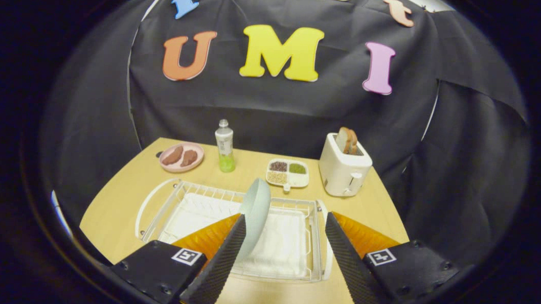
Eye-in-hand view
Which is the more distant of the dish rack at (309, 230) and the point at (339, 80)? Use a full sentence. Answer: Of the dish rack at (309, 230) and the point at (339, 80), the one sitting further away is the point at (339, 80).
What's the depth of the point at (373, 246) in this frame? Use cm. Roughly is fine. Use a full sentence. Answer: The point at (373, 246) appears at a camera distance of 7 centimetres.
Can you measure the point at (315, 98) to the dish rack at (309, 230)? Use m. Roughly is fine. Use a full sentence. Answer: The segment joining the point at (315, 98) and the dish rack at (309, 230) has a length of 0.61 metres.
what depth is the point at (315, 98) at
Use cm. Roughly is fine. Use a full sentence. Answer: The distance from the camera to the point at (315, 98) is 69 centimetres.
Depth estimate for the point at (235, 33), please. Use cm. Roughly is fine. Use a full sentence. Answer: The estimated depth of the point at (235, 33) from the camera is 54 centimetres.
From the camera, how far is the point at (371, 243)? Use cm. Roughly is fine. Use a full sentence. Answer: The point at (371, 243) lies at roughly 8 centimetres from the camera.
